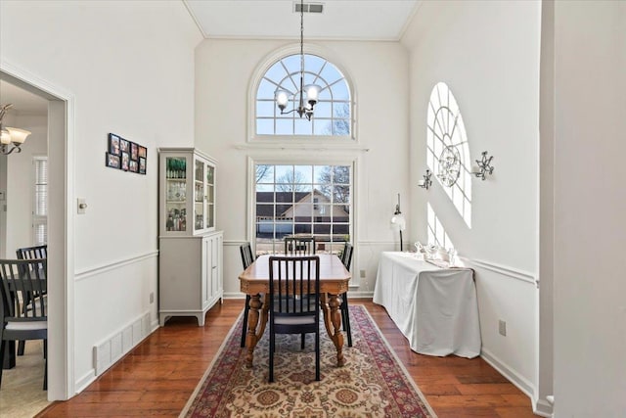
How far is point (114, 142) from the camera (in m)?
2.947
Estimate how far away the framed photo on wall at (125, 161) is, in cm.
314.7
